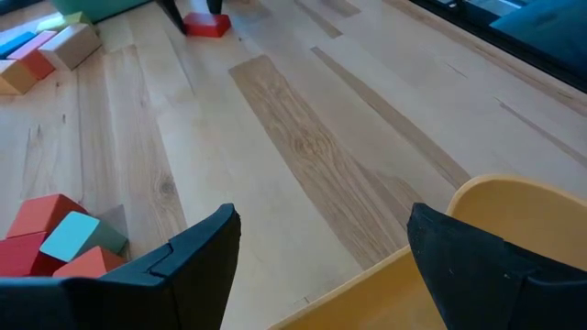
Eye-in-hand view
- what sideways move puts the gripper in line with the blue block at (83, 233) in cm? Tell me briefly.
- Around 15.0cm to the left.
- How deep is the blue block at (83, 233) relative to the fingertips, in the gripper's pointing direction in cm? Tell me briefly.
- About 6.9cm along the axis.
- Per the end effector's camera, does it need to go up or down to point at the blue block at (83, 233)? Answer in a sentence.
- Camera frame says down.
